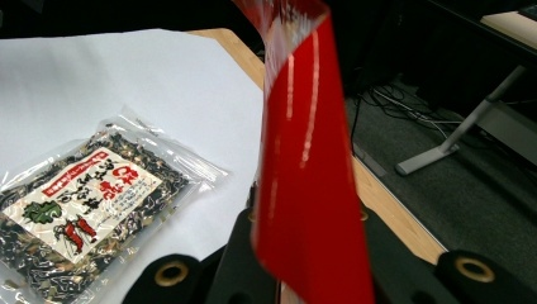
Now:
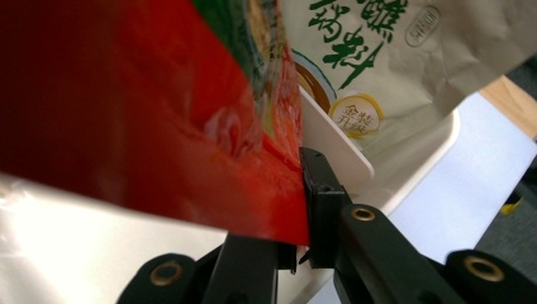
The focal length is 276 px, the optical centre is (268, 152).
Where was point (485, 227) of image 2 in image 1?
out of view
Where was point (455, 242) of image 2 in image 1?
out of view
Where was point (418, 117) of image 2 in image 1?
out of view
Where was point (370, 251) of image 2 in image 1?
on the gripper
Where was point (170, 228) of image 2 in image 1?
out of view
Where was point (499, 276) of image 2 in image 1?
on the gripper
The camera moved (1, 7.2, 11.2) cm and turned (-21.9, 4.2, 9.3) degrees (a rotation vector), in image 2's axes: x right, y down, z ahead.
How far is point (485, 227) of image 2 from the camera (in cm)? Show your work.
In image 1: out of view, so can't triangulate
Depth by eye ≈ 21.0 cm
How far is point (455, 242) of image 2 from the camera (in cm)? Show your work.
In image 1: out of view, so can't triangulate
Depth by eye ≈ 20.1 cm
